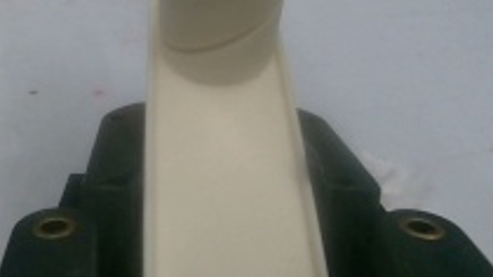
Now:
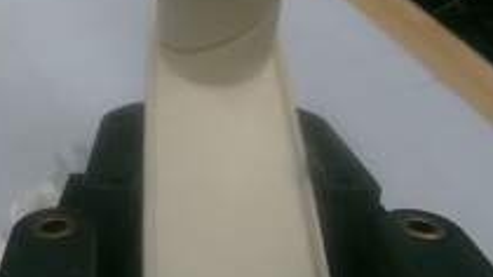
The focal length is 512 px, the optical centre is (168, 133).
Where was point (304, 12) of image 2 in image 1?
out of view
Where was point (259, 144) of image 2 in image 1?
moved
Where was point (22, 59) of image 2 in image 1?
hidden
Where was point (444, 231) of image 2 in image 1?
on the gripper
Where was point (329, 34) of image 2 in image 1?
out of view
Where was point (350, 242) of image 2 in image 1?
on the gripper
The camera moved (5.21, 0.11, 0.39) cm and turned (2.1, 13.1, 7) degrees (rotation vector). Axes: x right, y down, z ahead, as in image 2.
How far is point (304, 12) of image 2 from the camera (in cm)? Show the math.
Match in image 1: out of view, so can't triangulate
Estimated depth ~ 32.9 cm
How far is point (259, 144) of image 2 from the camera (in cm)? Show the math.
Match in image 1: it moved, so can't triangulate
Estimated depth ~ 8.9 cm
